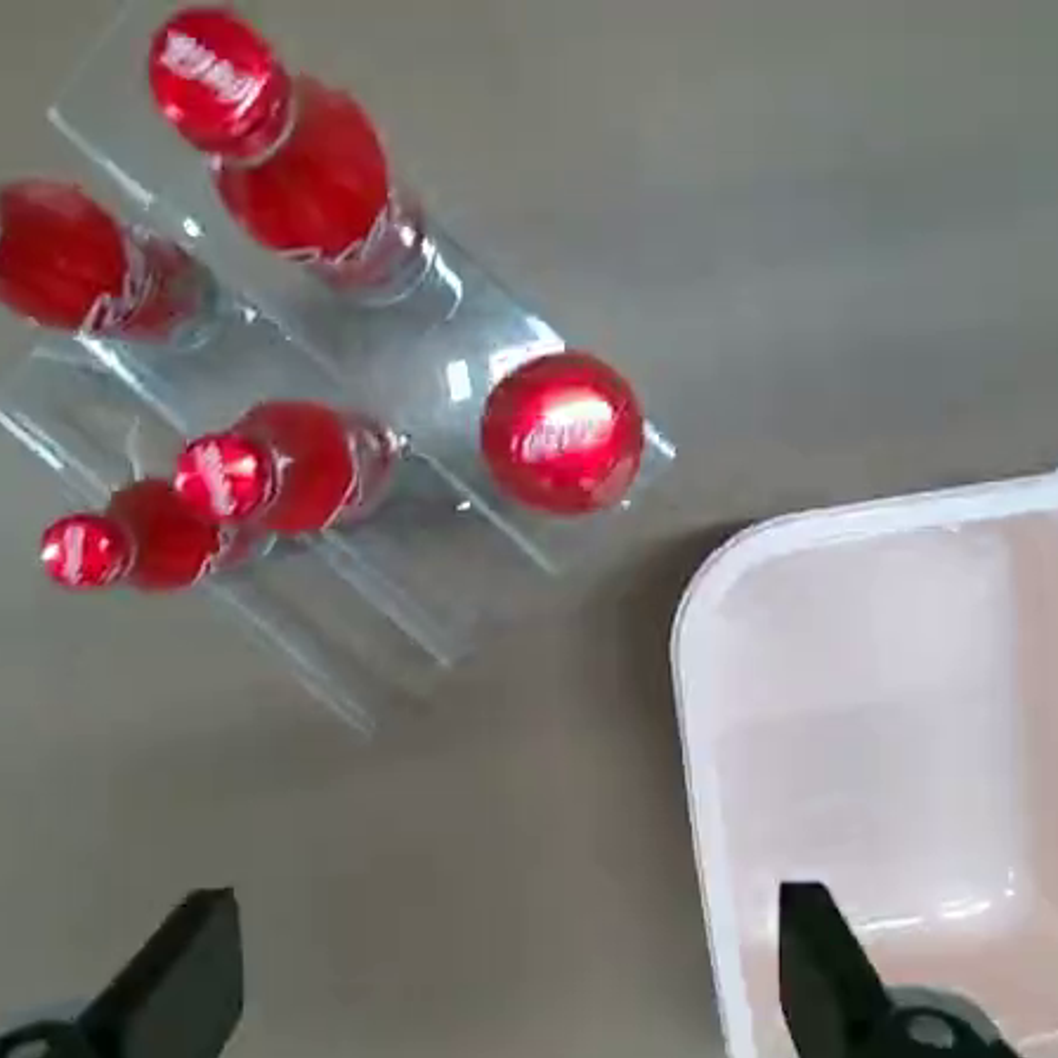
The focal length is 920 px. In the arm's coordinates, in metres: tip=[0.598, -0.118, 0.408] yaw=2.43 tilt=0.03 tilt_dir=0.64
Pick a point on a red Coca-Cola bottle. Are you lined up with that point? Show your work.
Red Coca-Cola bottle: pixel (41, 246)
Spot straight below the gripper: (560, 564)
Offset right in the image ~ -0.169 m
Offset up in the image ~ 0.142 m
Image right, in the arm's axes = (cos(yaw), sin(yaw)) = (cos(2.43), sin(2.43)) = (-0.757, 0.653)
Image up, in the arm's axes = (-sin(yaw), cos(yaw)) = (-0.653, -0.757)
Move = offset right * image right + offset up * image up = -0.169 * (-0.757, 0.653) + 0.142 * (-0.653, -0.757) = (0.035, -0.218) m
Goal = tip + move = (0.598, -0.118) + (0.035, -0.218) = (0.633, -0.336) m
Length of the move = sqrt(0.035**2 + (-0.218)**2) = 0.221 m
Lined up (within 0.02 m)? 0.221 >= 0.02, so no
